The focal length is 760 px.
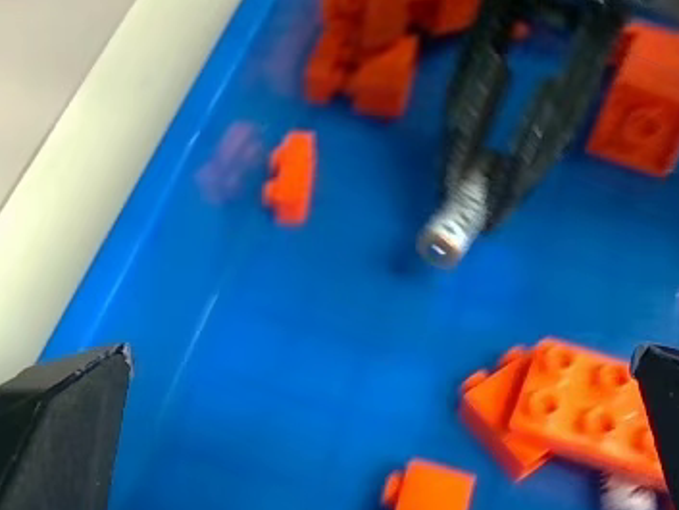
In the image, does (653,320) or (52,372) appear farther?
(653,320)

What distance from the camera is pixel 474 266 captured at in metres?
0.253

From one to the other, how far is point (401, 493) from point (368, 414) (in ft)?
0.103

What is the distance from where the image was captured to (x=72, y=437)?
7.9cm

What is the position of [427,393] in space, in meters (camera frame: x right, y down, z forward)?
(0.026, 0.042, 0.227)

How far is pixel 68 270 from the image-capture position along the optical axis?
0.261 metres

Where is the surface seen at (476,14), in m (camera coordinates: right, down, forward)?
(0.042, -0.074, 0.246)

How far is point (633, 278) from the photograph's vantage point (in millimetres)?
251

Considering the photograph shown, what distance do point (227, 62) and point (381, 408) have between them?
0.113 meters

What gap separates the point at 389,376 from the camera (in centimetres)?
23.0

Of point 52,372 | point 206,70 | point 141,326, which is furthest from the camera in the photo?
point 206,70

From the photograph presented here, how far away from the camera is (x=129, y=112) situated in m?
0.304

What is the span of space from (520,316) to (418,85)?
0.347 feet

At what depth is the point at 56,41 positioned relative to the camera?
0.331 m

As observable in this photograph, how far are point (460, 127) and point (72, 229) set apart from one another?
0.139 metres

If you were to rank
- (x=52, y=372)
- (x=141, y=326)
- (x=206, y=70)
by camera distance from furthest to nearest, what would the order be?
(x=206, y=70), (x=141, y=326), (x=52, y=372)

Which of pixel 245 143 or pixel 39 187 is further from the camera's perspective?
pixel 39 187

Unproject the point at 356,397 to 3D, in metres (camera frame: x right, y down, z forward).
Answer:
(0.005, 0.043, 0.226)

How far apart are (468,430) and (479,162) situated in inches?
3.29

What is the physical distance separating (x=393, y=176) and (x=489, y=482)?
0.115 m

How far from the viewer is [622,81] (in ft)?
0.862

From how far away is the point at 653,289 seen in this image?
248 mm

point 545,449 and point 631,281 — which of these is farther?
point 631,281
